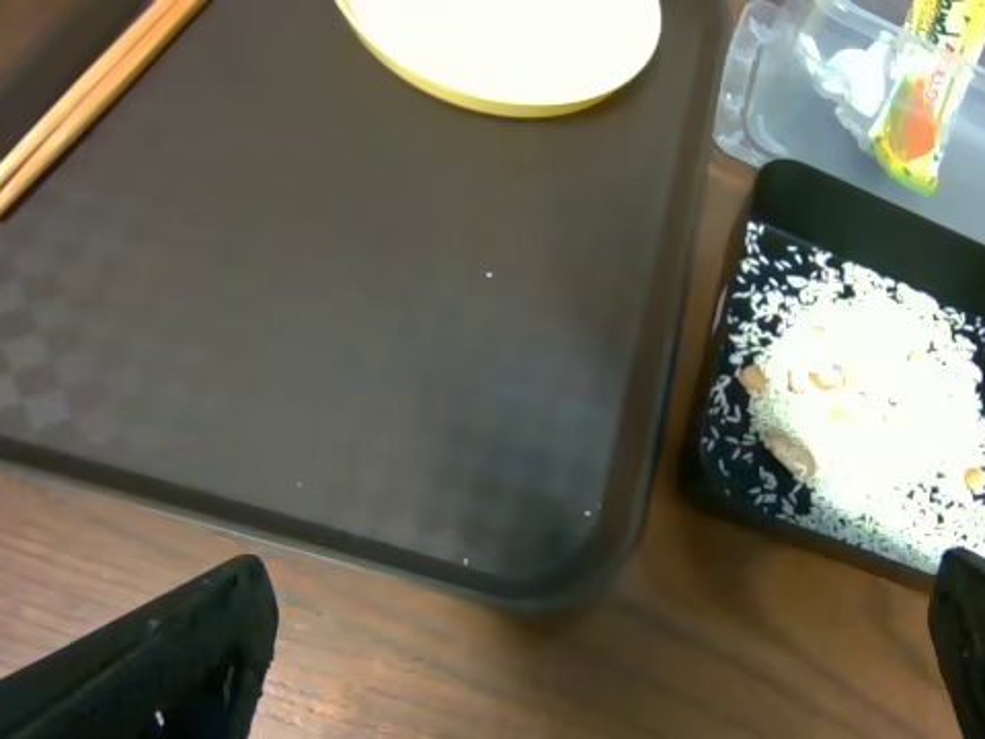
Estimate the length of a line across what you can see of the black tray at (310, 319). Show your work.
True size ≈ 28.2 cm
Edge pixels: (20, 208), (679, 313)
Apparent size = √((679 − 20)² + (313 − 208)²) = 667 px
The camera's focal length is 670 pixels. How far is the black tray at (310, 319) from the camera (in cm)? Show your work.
Distance from the camera = focal length × true size / apparent size = 670 × 28.2 / 667 = 28.3 cm
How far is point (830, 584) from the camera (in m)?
0.296
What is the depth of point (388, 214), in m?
0.308
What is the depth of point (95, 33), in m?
0.303
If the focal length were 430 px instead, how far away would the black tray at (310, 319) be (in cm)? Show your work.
Distance from the camera = focal length × true size / apparent size = 430 × 28.2 / 667 = 18.2 cm
